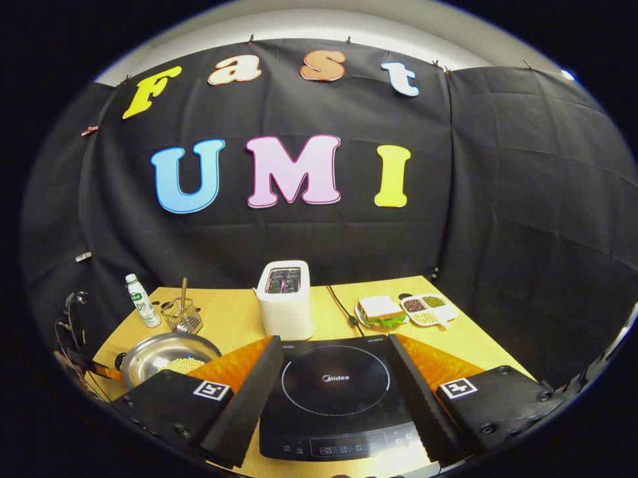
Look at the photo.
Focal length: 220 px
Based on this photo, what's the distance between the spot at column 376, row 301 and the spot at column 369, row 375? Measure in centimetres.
30.2

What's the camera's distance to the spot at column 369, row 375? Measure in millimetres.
320

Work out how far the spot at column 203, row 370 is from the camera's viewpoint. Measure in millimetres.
86

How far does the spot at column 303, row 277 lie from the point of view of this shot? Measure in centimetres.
56.7

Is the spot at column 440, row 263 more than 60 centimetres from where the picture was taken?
Yes

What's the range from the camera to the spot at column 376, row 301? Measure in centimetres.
60.0

